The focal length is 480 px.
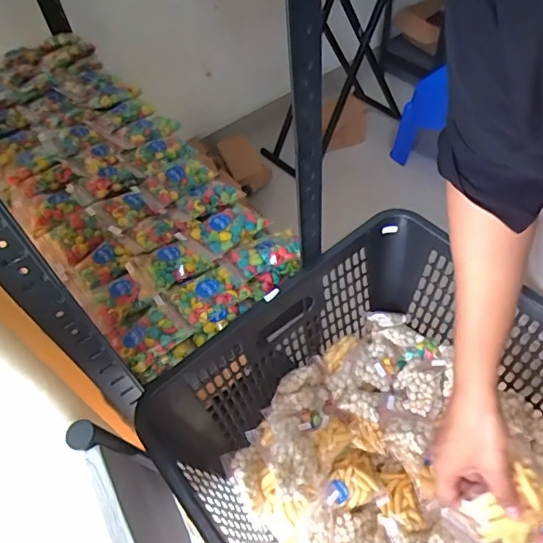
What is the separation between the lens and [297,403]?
0.65 meters

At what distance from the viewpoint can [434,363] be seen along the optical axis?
66.0 cm

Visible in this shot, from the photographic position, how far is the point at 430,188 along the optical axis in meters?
1.91

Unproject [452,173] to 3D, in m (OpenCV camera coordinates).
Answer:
(0.159, -0.086, 0.424)

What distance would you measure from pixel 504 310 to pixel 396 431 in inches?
10.40

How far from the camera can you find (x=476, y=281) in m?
0.42

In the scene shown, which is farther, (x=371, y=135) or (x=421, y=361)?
(x=371, y=135)

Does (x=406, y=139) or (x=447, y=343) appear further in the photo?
(x=406, y=139)

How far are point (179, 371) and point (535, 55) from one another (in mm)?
437

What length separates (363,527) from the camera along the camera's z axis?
64.0 cm

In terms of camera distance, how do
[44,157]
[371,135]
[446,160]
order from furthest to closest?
1. [371,135]
2. [44,157]
3. [446,160]

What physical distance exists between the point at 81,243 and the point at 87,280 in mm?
57

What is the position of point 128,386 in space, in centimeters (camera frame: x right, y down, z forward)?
(-15.4, 12.4, 52.1)

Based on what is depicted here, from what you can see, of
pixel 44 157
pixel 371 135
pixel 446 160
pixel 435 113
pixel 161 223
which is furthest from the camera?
pixel 371 135

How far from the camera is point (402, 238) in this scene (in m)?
0.64

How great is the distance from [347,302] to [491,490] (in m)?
0.29

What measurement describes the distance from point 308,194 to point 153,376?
0.27m

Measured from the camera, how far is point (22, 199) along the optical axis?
0.71 m

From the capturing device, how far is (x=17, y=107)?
81.7cm

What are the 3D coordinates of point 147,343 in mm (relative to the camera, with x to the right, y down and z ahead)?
(-142, 82, 553)

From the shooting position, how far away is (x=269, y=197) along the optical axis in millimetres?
1518

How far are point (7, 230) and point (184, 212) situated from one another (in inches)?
13.45

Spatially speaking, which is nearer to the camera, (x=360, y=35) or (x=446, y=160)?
(x=446, y=160)
